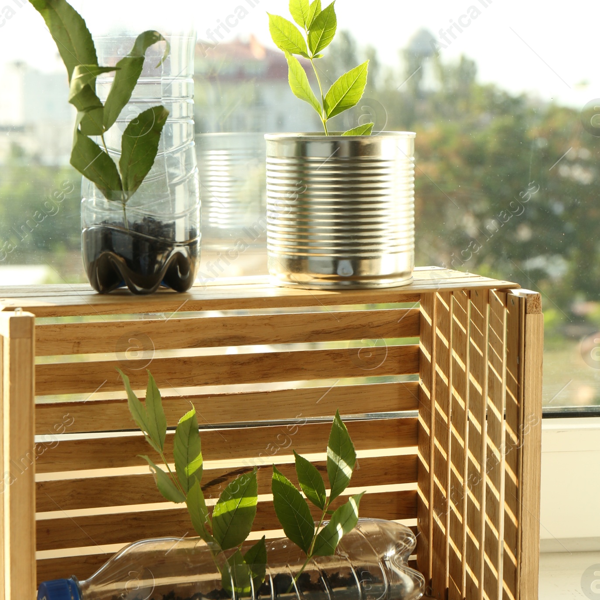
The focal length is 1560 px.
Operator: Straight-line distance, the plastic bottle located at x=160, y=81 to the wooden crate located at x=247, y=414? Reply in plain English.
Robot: Around 26.0 centimeters.
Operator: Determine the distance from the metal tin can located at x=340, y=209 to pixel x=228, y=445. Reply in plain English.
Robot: It comes to 22.8 centimeters.
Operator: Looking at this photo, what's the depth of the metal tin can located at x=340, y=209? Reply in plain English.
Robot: About 103.1 centimeters from the camera.
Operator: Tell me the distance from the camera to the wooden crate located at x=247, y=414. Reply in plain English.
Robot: The wooden crate located at x=247, y=414 sits about 116.3 centimeters away.
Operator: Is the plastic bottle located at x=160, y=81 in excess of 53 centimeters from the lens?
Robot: Yep.
